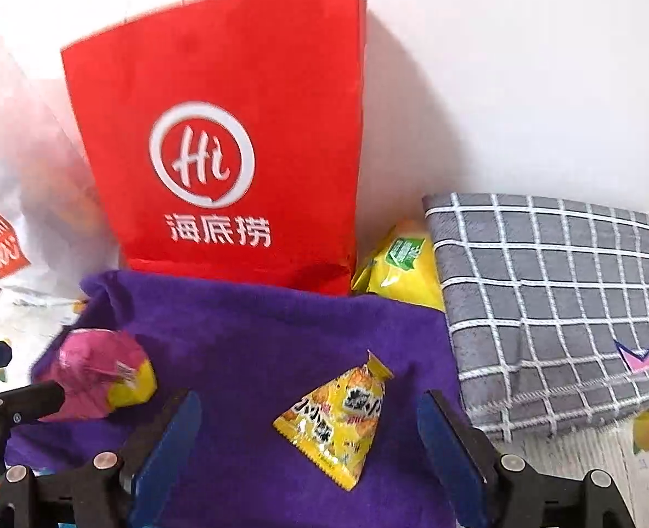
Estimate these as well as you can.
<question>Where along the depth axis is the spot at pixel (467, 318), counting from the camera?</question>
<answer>Roughly 247 mm</answer>
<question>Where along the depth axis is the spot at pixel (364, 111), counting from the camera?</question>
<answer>Roughly 302 mm</answer>
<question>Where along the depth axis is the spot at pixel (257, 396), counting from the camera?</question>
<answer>Roughly 242 mm</answer>
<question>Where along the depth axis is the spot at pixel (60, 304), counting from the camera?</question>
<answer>Roughly 315 mm</answer>
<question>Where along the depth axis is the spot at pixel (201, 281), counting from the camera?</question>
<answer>Roughly 298 mm</answer>
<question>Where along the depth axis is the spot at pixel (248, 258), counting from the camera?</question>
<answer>Roughly 283 mm</answer>
